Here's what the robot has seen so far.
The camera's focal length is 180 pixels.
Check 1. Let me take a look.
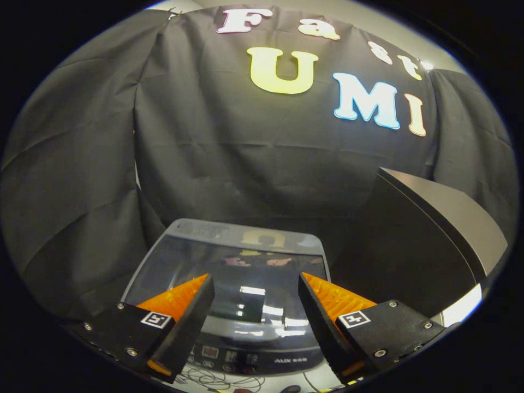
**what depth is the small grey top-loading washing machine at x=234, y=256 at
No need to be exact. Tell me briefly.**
35 cm from the camera.

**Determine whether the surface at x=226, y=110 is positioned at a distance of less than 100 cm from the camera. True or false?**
True

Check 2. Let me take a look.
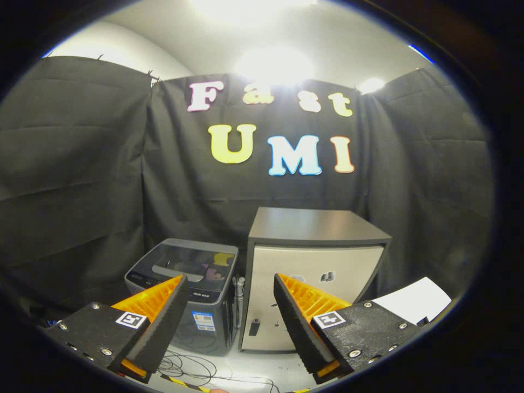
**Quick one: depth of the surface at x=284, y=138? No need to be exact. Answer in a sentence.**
It's 121 cm away.

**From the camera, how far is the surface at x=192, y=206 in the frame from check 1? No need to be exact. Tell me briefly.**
Somewhere near 78 cm.

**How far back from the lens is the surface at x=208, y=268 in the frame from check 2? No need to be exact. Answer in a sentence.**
The depth is 57 cm.

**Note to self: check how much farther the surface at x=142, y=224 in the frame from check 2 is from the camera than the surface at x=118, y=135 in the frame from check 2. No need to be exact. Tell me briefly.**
Around 23 cm, I think.

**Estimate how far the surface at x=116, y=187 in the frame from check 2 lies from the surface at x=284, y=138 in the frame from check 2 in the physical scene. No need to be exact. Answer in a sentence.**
I get 116 cm.

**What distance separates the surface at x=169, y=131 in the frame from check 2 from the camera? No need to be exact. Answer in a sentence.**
I'd estimate 105 cm.

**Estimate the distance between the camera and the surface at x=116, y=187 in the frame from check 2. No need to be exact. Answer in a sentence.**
That's 79 cm.

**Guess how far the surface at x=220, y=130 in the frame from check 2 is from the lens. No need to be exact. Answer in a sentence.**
It's roughly 117 cm from the lens.

